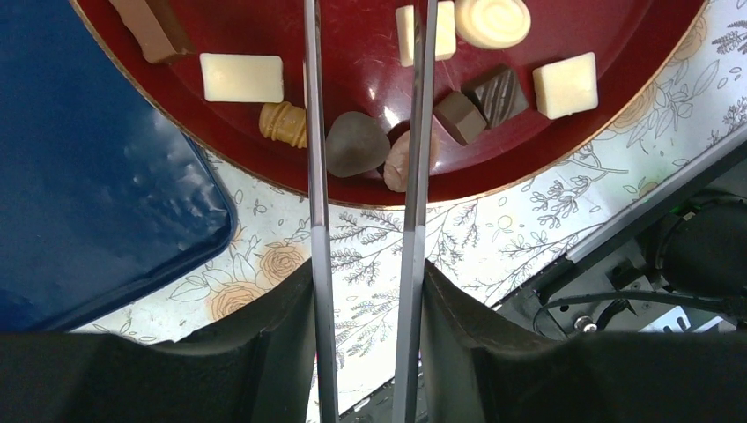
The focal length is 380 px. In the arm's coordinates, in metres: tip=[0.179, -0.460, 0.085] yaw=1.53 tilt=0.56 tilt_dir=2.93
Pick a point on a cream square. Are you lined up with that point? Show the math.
Cream square: at (242, 78)
Spot straight below the gripper: (357, 206)
Error right in the picture: about -0.055 m
Error up in the picture: about 0.069 m
Picture right, in the arm's axes = (cos(yaw), sin(yaw)) = (cos(1.53), sin(1.53)) = (0.041, 0.999)
Picture up, in the arm's axes = (-sin(yaw), cos(yaw)) = (-0.999, 0.041)
Move = error right * picture right + error up * picture up = -0.055 * (0.041, 0.999) + 0.069 * (-0.999, 0.041) = (-0.071, -0.052) m
New position = tip + move = (0.179, -0.460) + (-0.071, -0.052) = (0.108, -0.512) m
Length of the move = sqrt((-0.071)^2 + (-0.052)^2) = 0.088 m
Lined up (within 0.02 m)? 0.088 >= 0.02, so no
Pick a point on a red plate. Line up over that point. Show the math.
Red plate: at (631, 31)
Spot straight below the gripper: (357, 206)
Error right in the picture: about 0.144 m
Error up in the picture: about 0.096 m
Picture right, in the arm's axes = (cos(yaw), sin(yaw)) = (cos(1.53), sin(1.53)) = (0.041, 0.999)
Picture up, in the arm's axes = (-sin(yaw), cos(yaw)) = (-0.999, 0.041)
Move = error right * picture right + error up * picture up = 0.144 * (0.041, 0.999) + 0.096 * (-0.999, 0.041) = (-0.090, 0.148) m
New position = tip + move = (0.179, -0.460) + (-0.090, 0.148) = (0.089, -0.312) m
Length of the move = sqrt((-0.090)^2 + 0.148^2) = 0.173 m
Lined up before moving (within 0.02 m)? 0.173 >= 0.02, so no
